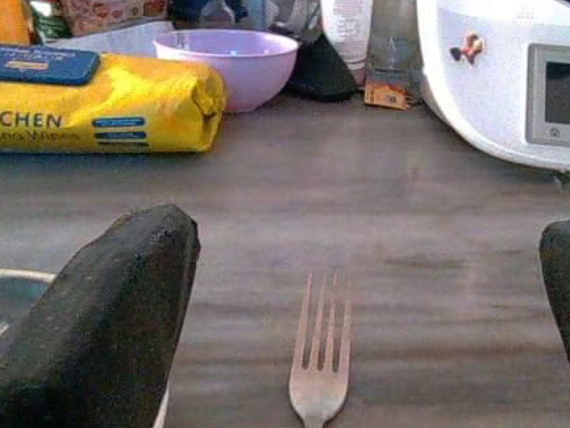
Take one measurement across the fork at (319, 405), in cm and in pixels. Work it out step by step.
True size ~ 1.9 cm
Endpoints: (289, 404), (342, 407)
Apparent size = sqrt((342 - 289)**2 + (407 - 404)**2) = 53 px
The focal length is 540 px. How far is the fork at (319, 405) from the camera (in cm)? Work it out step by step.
Depth = focal length * true size / apparent size = 540 * 1.9 / 53 = 19.4 cm
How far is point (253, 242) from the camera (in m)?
0.300
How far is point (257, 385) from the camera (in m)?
0.204
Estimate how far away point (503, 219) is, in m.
0.345
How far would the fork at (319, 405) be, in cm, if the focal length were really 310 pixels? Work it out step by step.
Depth = focal length * true size / apparent size = 310 * 1.9 / 53 = 11.1 cm
